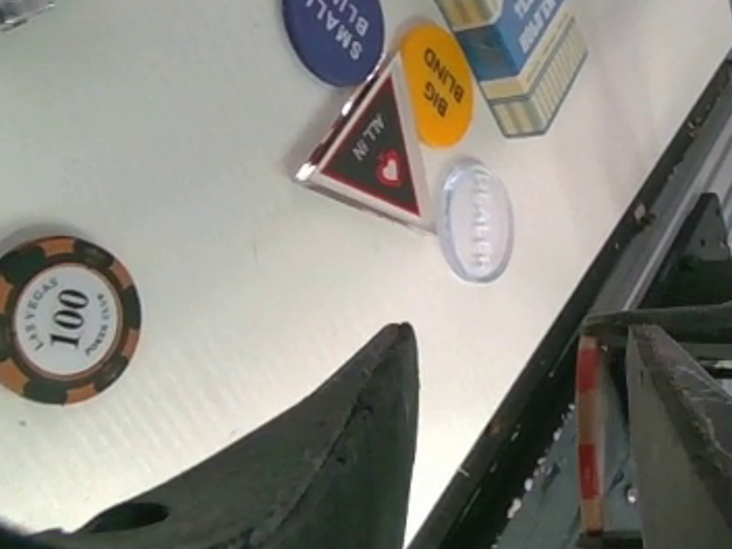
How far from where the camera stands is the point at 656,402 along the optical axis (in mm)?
105

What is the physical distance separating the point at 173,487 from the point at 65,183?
0.17m

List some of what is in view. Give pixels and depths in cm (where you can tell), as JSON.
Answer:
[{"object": "blue small-blind button", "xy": [334, 15], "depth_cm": 31.1}, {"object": "clear round button", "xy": [473, 218]}, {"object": "triangular all-in button", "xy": [366, 146], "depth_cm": 32.3}, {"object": "yellow big-blind button", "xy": [436, 83], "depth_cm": 35.6}, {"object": "blue card deck", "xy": [502, 7], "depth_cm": 36.3}, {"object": "black-and-orange hundred chip", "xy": [57, 318], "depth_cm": 23.2}]

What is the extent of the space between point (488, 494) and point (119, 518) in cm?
32.4

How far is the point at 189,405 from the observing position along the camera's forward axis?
0.27 meters

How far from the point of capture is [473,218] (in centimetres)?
37.5

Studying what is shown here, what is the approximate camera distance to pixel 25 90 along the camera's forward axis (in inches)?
9.14

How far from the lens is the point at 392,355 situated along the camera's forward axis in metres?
0.13

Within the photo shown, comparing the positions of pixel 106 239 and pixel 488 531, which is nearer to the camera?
pixel 106 239

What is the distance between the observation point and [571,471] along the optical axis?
1.410 feet

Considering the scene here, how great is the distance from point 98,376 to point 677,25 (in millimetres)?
480

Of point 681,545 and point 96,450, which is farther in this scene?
point 96,450

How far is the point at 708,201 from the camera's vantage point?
0.58 meters

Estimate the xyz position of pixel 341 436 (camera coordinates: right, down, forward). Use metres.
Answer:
(-0.002, 0.017, 0.097)

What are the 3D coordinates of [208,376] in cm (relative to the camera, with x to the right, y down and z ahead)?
(-4.4, 2.9, 27.2)

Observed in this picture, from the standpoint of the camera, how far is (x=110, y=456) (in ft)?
0.81

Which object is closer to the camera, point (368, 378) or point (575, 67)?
point (368, 378)

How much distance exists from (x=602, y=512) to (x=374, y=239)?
178 millimetres
